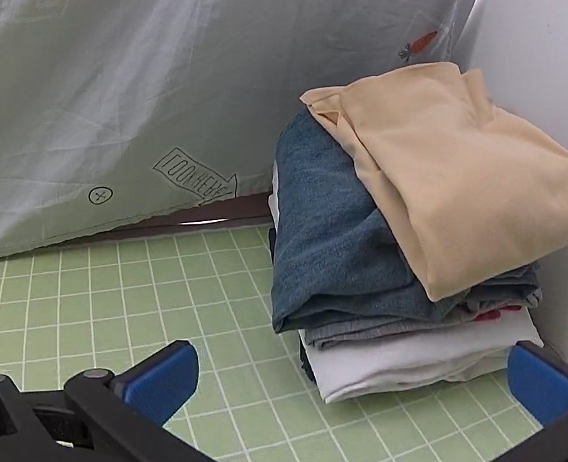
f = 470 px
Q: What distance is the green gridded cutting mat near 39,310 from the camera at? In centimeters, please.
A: 46.8cm or so.
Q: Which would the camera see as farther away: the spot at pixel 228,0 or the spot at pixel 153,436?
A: the spot at pixel 228,0
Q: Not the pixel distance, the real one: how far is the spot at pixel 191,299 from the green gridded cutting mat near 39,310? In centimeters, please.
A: Roughly 17.7cm in a straight line.
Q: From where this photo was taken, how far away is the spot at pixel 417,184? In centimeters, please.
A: Roughly 34.7cm from the viewpoint.
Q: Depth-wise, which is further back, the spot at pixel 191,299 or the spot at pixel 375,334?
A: The spot at pixel 191,299 is deeper.
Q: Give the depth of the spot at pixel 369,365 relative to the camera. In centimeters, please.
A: The depth is 37.5cm.
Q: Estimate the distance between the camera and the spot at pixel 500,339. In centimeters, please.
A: That's 38.9cm.
